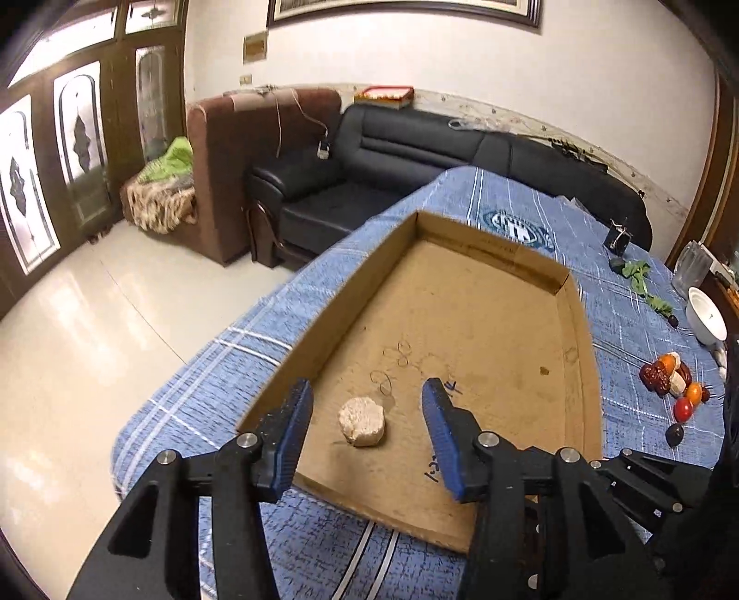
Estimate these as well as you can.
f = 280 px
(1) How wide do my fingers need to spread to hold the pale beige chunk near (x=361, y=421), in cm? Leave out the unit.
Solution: 2.6
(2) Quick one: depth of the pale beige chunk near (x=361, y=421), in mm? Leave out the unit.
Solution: 150
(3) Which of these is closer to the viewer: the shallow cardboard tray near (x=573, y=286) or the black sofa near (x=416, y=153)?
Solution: shallow cardboard tray
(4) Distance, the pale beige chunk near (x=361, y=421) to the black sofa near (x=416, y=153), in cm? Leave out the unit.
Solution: 143.7
